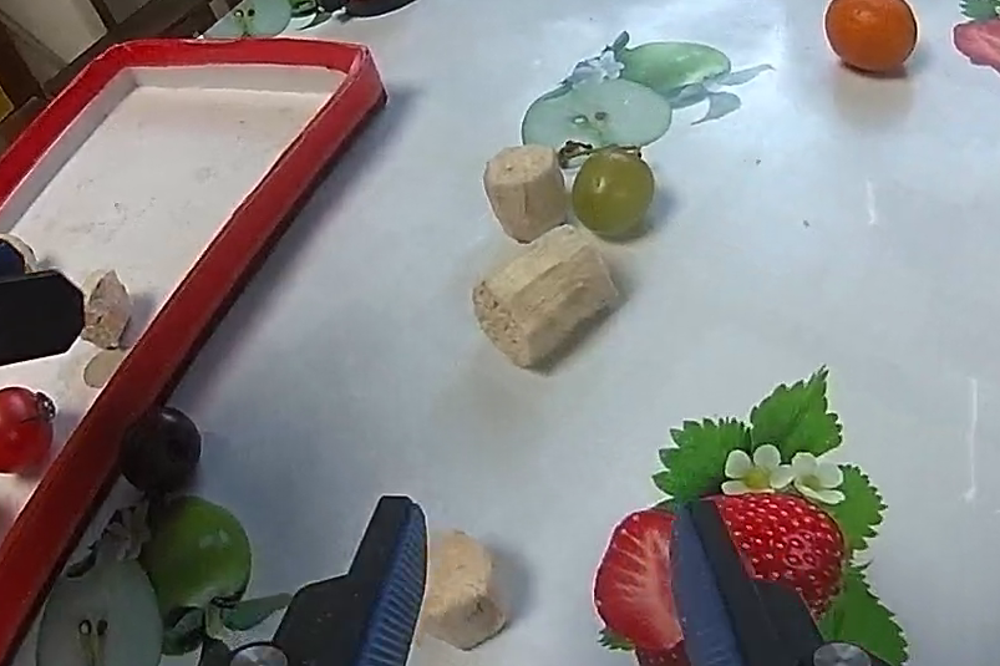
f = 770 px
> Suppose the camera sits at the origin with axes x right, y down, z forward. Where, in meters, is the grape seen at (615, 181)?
(0.023, -0.044, 0.236)
